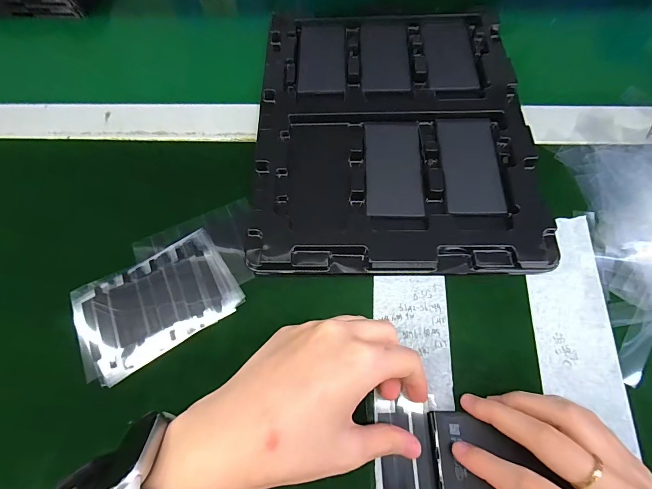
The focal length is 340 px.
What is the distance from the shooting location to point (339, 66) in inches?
12.77

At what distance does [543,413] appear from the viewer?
0.19 metres

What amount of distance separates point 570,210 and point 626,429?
14.9 cm

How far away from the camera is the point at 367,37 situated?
0.34 m

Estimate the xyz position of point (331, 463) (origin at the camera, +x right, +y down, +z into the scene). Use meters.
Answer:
(0.003, 0.109, 0.170)

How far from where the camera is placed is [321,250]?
0.814 feet

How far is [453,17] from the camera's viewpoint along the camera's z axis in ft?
1.13

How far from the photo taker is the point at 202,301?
25.1cm

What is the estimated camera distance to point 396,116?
0.29 meters

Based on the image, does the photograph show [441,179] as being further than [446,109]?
No

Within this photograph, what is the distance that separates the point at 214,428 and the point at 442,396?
142 mm

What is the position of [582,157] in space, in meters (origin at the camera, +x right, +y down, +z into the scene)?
(0.211, -0.072, 0.283)

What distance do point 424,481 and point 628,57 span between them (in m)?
0.61

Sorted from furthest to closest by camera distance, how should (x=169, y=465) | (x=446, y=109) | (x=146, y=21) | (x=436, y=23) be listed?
(x=146, y=21)
(x=436, y=23)
(x=446, y=109)
(x=169, y=465)

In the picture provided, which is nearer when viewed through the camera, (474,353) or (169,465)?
(169,465)

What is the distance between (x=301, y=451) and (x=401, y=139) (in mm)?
233

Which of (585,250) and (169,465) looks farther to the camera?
(585,250)

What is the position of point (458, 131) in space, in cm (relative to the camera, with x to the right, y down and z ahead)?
(10.9, -9.4, 28.4)

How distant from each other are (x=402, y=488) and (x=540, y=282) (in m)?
0.17

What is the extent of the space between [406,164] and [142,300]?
22.7cm

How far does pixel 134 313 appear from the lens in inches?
9.78

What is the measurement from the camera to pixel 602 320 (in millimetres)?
233

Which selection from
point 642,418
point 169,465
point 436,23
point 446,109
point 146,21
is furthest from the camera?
point 146,21
